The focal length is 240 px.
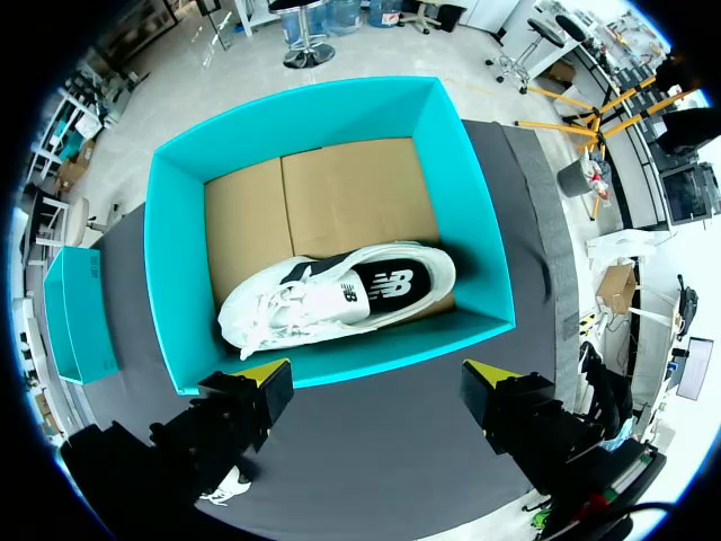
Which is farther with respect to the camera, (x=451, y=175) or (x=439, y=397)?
(x=439, y=397)

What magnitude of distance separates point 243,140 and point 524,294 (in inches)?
19.49

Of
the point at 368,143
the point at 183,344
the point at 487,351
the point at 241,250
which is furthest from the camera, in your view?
the point at 487,351

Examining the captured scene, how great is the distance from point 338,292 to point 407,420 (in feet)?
0.828

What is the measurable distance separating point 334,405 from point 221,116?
1.364 feet

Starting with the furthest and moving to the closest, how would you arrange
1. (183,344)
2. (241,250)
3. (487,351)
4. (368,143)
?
1. (487,351)
2. (368,143)
3. (241,250)
4. (183,344)

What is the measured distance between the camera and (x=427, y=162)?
0.311 metres

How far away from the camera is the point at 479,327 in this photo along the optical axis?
0.728 ft

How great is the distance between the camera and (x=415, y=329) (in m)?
0.276

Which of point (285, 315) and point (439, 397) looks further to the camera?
point (439, 397)

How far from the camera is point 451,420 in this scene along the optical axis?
341mm

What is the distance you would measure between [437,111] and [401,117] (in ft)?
0.218

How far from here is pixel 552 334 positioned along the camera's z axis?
368mm

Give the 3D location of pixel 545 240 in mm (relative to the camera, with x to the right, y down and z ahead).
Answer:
(320, -71, 368)

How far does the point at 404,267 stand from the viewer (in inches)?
10.94

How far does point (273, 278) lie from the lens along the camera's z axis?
0.842 ft

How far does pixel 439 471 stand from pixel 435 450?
72mm

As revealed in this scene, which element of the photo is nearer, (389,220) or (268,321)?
(268,321)

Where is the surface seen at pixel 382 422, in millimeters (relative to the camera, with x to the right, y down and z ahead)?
(6, 231, 328)

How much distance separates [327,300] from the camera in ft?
0.778

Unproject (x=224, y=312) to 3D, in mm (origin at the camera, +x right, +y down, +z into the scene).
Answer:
(-192, 44, 248)

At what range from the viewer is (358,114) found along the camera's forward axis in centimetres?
25.4

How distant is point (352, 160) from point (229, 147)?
0.183m
